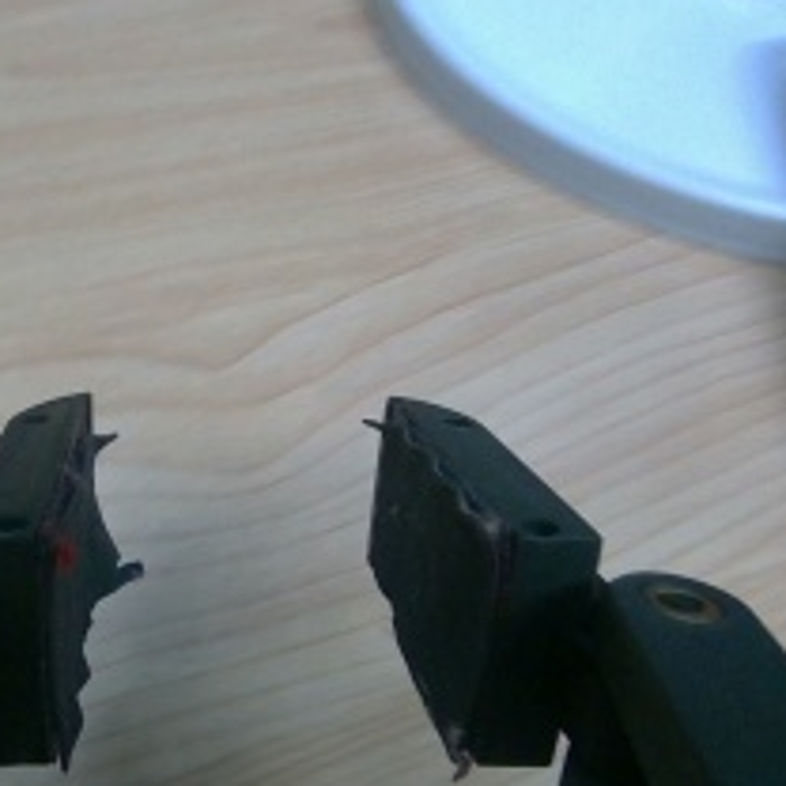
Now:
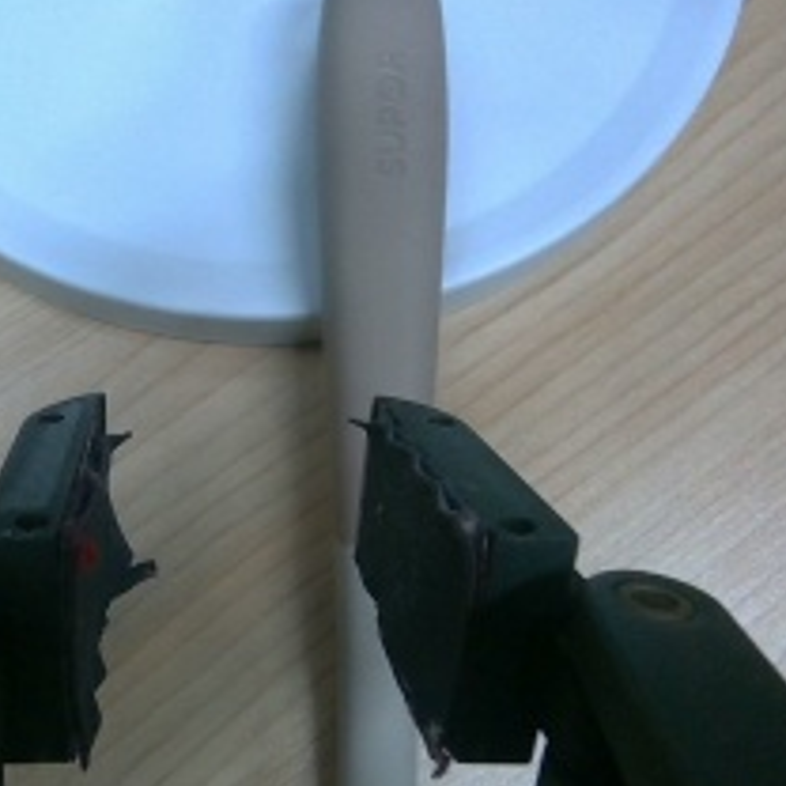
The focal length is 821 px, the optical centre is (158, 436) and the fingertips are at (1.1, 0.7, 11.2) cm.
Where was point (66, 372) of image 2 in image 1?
[568, 242]
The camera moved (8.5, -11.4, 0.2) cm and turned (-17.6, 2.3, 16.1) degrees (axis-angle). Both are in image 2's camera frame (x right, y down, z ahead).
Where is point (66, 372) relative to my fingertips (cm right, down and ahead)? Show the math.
In image 1: (568, 242)
Lens distortion: small
With the camera's turn undone = (568, 242) rotated by (17.6, -2.3, -16.1) degrees = (471, -169)
Parallax in y = -169 - 372 = -541 px
Pixels from centre = -169 - 436 = -605 px
Depth = (focal length * move down - pixels from centre * move ahead) / parallax = (821 * (-11.4) - (-605) * 0.2) / (-541) = (-9359.4 - (-121)) / (-541) = -9238.4 / (-541) = 17.1 cm
Right of the camera = (x - centre x) * depth / focal length = (66 - 158) * 17.1 / 821 = -1.9 cm
Down from the camera = (y - centre y) * depth / focal length = (372 - 436) * 17.1 / 821 = -1.3 cm
From the fingertips = (right, down, depth) - fingertips = (-1.9, -1.3, 17.1) - (1.1, 0.7, 11.2) = (-3.0, -2.0, 5.9) cm
If I closed now, would that point be between the fingertips? no
